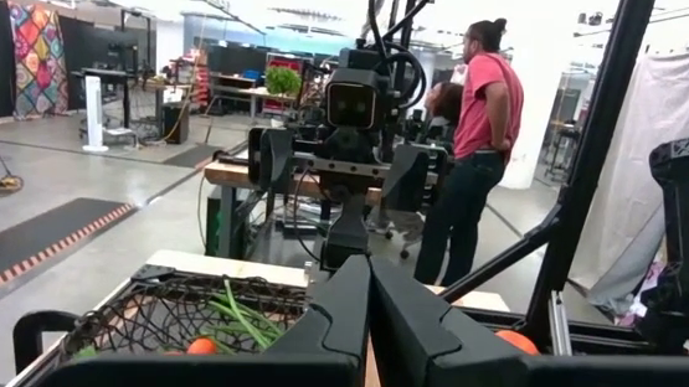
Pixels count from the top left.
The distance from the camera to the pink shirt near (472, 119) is 2.1 m.
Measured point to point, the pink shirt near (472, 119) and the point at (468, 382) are 2.2 m apart.
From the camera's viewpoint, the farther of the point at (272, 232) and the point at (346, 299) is the point at (272, 232).
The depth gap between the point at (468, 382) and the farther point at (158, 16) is 5.2 m.
